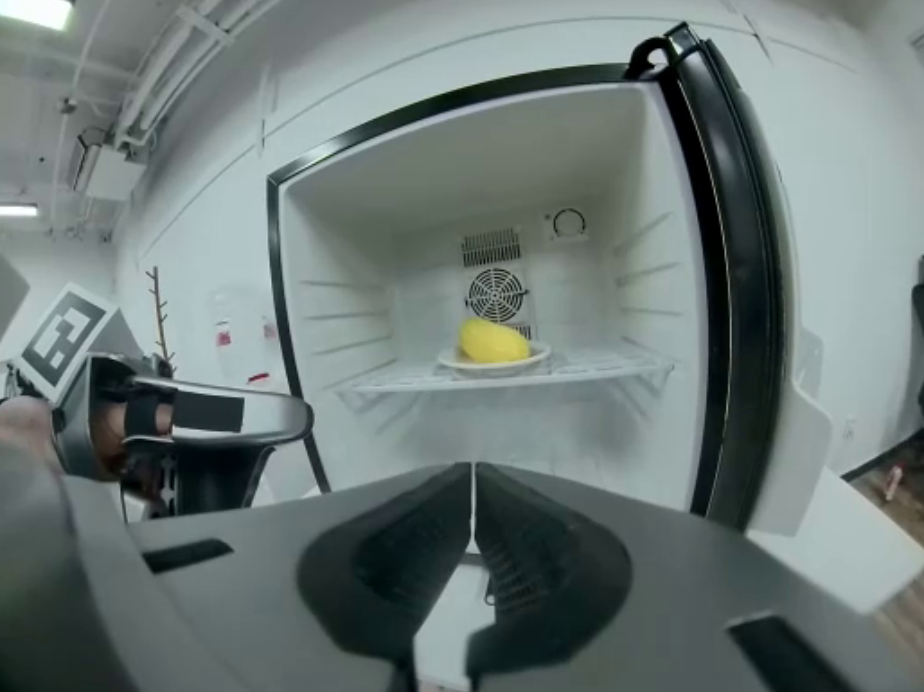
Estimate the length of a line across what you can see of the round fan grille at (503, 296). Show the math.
Physical span ≈ 8.3 cm
Opposite edges: (471, 286), (522, 303)
Span in the image = √((522 - 471)² + (303 - 286)²) = 54 px
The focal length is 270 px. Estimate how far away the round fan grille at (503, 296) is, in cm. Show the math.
Depth = focal length × physical span / span in the image = 270 × 8.3 / 54 = 41.5 cm
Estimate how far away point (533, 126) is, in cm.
21.2
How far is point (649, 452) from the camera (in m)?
0.26
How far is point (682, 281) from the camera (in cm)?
18.5
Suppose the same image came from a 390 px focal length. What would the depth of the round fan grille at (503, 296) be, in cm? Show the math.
Depth = focal length × physical span / span in the image = 390 × 8.3 / 54 = 59.9 cm
